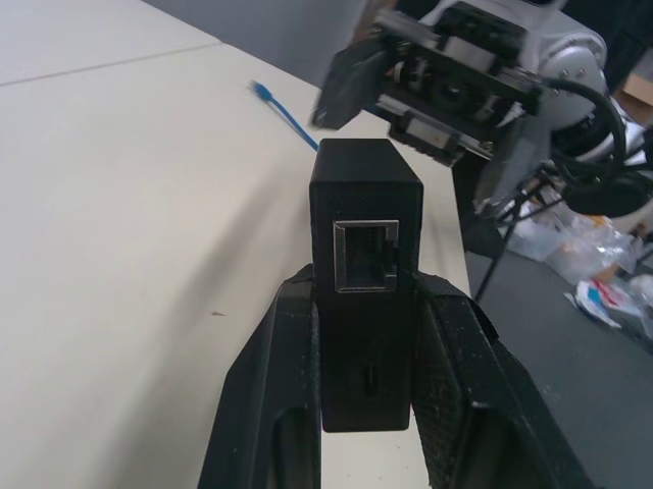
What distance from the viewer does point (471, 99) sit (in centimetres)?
16.5

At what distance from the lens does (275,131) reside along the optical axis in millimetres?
399

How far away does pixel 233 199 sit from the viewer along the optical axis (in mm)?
279

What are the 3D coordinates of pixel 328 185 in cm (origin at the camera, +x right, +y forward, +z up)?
(0.0, 8.0, 1.2)

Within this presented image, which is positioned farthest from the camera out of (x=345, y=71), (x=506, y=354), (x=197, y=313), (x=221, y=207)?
(x=221, y=207)

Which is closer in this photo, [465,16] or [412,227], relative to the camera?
[412,227]

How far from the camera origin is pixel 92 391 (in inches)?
5.81

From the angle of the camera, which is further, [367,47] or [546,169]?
[546,169]

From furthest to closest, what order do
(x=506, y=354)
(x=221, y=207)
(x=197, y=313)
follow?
(x=221, y=207) → (x=197, y=313) → (x=506, y=354)

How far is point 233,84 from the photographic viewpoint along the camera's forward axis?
45.6 centimetres

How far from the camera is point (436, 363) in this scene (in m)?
0.070

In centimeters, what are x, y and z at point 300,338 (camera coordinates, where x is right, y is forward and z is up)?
(-0.5, 7.0, -1.6)

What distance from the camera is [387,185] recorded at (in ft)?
0.259

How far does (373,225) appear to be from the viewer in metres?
0.080

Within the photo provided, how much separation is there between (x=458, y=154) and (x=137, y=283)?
0.166m

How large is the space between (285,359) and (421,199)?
0.040 meters

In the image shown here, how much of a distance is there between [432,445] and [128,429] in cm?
11.9

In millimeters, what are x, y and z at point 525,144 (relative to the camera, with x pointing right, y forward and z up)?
(75, 150, 38)

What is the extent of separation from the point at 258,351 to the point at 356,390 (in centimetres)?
2.8

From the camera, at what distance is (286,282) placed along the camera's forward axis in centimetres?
9.1

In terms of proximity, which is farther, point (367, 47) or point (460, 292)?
point (367, 47)

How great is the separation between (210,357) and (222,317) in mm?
24

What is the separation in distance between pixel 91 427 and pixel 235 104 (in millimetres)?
344
